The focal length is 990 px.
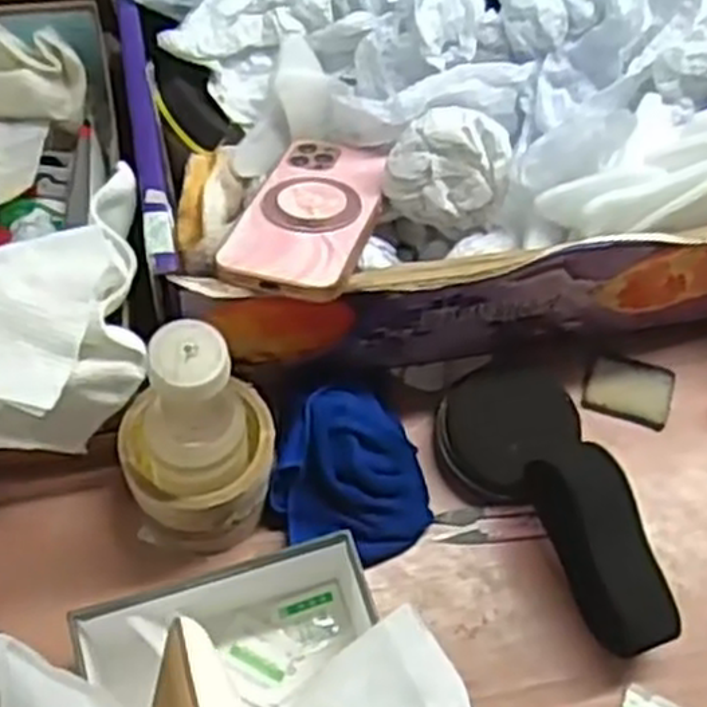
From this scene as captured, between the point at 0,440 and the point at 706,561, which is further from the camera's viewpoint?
the point at 706,561

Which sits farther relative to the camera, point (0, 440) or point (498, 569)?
point (498, 569)

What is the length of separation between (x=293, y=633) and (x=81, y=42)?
16.68 inches

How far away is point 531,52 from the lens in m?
0.608

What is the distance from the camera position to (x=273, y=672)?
0.580 metres

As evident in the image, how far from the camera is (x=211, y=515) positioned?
22.32 inches

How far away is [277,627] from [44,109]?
1.233 feet

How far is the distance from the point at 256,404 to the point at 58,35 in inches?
11.70

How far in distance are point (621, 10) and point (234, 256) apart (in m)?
0.264

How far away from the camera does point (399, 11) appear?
632 mm

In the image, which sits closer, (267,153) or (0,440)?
(0,440)

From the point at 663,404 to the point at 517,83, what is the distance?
24.1 cm

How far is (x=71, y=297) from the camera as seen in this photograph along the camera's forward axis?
1.741 feet

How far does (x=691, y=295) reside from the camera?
66.7 cm

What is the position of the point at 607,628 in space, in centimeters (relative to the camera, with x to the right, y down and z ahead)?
(14.9, 16.2, 58.3)

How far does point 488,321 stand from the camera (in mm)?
640

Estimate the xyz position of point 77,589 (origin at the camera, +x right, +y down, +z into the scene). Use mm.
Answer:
(-173, 148, 616)

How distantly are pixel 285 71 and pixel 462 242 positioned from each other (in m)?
0.154

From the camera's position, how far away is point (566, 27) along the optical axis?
59.9 cm

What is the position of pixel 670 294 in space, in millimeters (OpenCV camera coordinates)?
(209, -39, 661)

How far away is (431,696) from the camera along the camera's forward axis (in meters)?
0.455
